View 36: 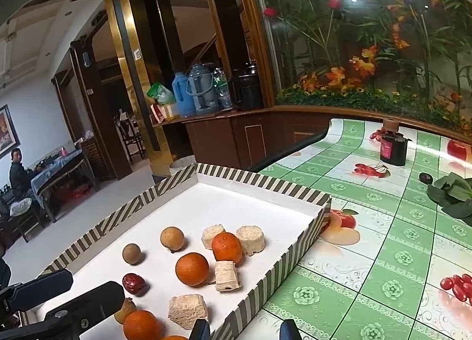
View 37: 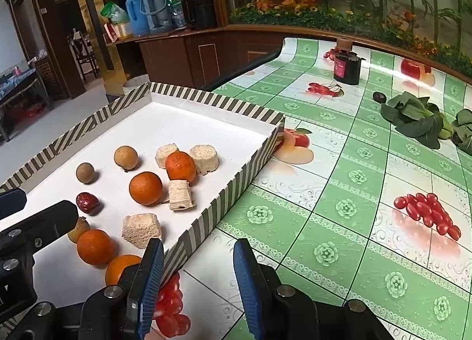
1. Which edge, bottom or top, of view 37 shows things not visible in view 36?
Bottom
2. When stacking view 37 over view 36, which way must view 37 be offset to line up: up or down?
Down
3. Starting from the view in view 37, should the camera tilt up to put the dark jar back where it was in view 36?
Yes
